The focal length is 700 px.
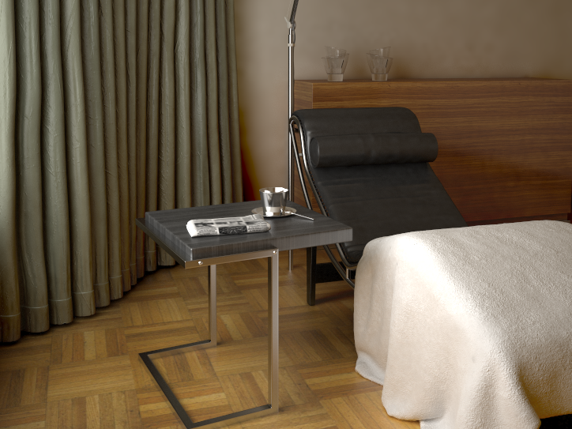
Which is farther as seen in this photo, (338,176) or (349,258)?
(338,176)

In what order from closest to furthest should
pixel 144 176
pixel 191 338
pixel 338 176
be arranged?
pixel 191 338
pixel 338 176
pixel 144 176

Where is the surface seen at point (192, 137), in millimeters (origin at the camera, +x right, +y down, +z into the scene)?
(-467, -382, 3483)

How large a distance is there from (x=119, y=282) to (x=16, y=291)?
0.51 meters

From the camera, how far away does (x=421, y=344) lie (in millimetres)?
2013

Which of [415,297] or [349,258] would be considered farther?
[349,258]

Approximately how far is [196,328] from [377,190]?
0.91 metres

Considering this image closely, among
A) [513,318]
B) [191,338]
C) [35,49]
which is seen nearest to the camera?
[513,318]

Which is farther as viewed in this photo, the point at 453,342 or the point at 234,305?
the point at 234,305

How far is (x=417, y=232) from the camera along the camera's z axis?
2.14 meters

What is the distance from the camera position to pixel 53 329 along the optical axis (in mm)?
2787

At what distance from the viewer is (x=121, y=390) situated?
2300 millimetres

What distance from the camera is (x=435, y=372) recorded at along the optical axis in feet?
6.48

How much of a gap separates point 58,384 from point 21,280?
1.69 ft

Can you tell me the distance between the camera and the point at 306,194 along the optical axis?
3.04m

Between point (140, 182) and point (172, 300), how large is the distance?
554 mm

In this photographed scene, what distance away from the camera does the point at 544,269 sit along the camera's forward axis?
196 centimetres

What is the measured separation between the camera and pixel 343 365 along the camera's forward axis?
8.04ft

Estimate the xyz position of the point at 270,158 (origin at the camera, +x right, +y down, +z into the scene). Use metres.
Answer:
(-0.09, -0.33, 4.07)

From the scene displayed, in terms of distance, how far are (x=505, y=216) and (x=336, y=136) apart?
1639 millimetres

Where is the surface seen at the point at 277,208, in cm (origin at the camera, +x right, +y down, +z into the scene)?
(-3, -2, 231)

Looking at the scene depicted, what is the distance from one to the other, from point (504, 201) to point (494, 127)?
45 cm

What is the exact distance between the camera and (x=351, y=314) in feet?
9.50
